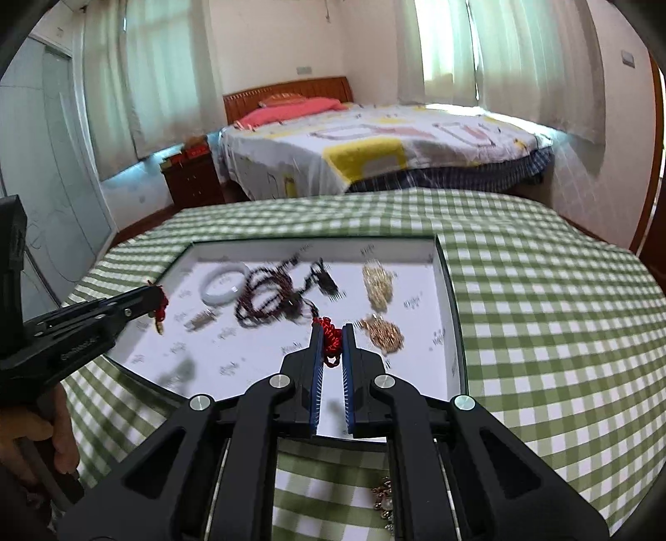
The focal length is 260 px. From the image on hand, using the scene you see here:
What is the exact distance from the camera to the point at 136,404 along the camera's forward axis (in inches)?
6.59

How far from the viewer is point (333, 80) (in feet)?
7.35

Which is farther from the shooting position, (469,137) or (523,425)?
(469,137)

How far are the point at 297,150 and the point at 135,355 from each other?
58.2 centimetres

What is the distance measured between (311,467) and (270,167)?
0.88m

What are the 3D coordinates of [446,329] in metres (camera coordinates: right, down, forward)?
(0.094, 0.050, 0.194)

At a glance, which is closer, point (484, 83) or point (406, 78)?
point (484, 83)

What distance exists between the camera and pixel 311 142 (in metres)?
0.61

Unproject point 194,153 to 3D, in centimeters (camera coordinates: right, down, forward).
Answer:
(-115.5, -95.7, 175.2)

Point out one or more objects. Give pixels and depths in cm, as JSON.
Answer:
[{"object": "tray", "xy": [312, 248], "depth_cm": 29.8}]

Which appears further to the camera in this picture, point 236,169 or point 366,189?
point 236,169

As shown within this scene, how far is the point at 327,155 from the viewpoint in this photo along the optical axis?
518mm

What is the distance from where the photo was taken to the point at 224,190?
2.16 meters

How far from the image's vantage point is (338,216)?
0.39 meters

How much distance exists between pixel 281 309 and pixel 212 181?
2.09 m

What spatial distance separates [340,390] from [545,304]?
0.746ft

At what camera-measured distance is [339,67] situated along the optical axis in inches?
87.42

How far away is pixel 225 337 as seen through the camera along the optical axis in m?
0.23
